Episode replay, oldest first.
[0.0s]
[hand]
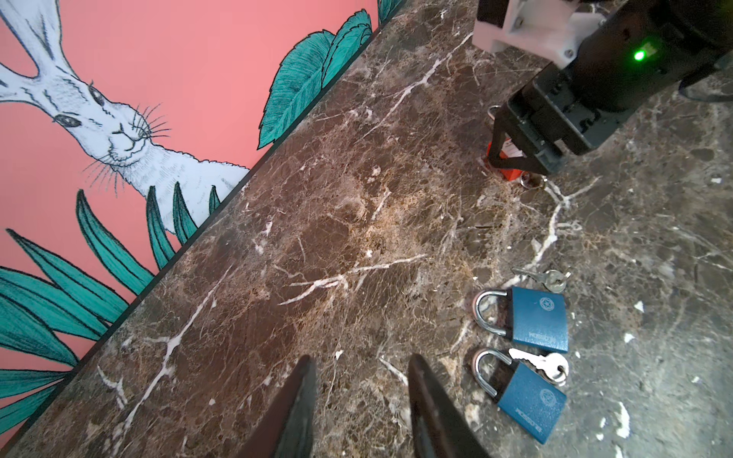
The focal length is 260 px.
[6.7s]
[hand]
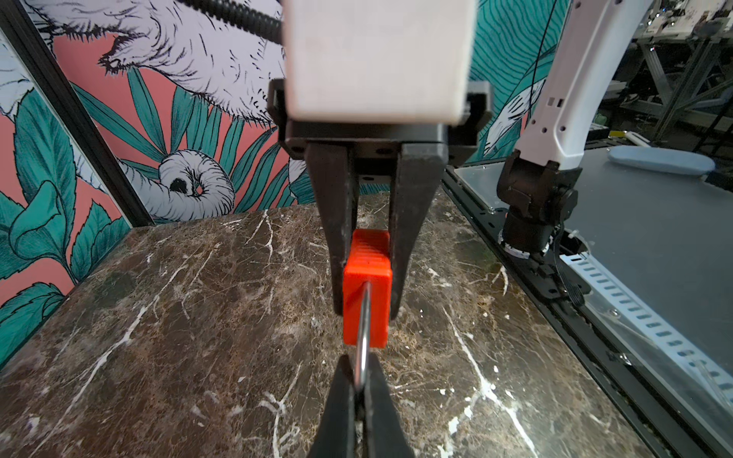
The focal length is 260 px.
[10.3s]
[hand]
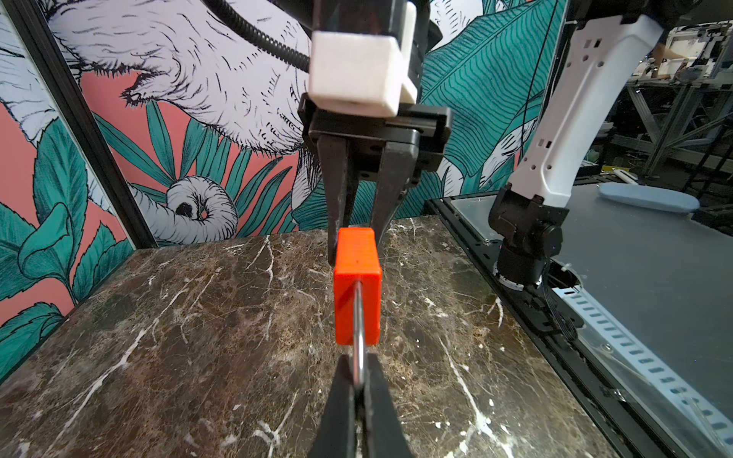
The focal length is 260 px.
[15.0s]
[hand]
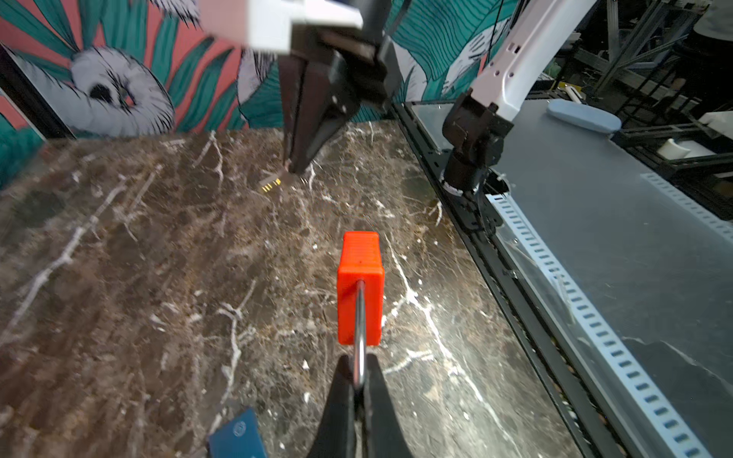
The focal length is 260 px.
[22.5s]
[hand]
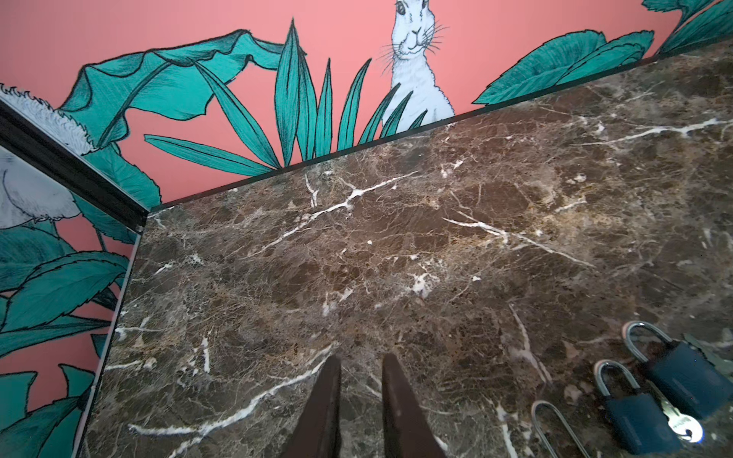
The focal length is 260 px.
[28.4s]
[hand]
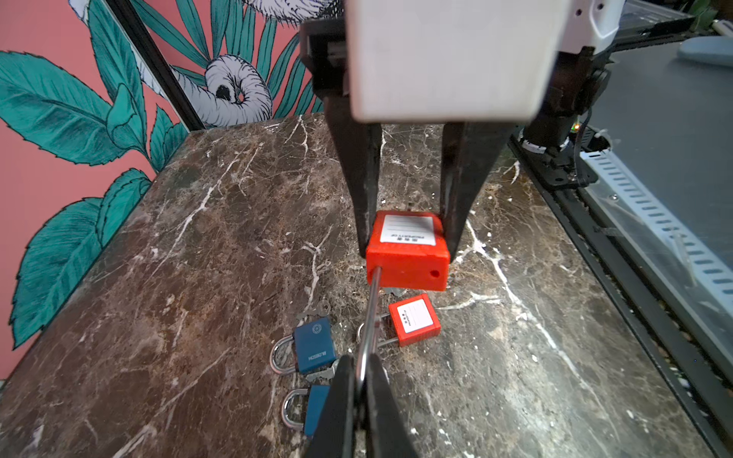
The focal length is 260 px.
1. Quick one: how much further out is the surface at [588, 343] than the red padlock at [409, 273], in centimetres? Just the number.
13.1
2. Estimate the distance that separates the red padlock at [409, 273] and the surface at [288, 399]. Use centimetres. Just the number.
21.3
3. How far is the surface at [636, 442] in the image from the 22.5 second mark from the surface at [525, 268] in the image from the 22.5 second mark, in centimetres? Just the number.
15.0
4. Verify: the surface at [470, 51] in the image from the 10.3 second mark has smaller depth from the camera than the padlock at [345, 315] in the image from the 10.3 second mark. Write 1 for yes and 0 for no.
0
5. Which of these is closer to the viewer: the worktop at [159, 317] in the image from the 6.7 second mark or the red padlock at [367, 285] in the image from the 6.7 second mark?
red padlock
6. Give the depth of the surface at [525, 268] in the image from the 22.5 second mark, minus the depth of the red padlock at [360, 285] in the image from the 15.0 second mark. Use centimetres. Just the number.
19.4
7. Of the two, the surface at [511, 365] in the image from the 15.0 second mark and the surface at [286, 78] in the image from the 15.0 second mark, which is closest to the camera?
surface at [286, 78] in the image from the 15.0 second mark
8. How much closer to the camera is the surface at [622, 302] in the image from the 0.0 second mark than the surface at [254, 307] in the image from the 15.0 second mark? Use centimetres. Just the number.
10.2
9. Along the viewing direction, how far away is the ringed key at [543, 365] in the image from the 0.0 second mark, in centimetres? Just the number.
20.9
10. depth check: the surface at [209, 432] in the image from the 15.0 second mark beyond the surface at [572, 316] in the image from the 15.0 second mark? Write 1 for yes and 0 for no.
0
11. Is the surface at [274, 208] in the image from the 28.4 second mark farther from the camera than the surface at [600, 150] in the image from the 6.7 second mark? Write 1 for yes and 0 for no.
0
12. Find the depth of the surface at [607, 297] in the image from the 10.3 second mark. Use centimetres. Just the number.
39.6
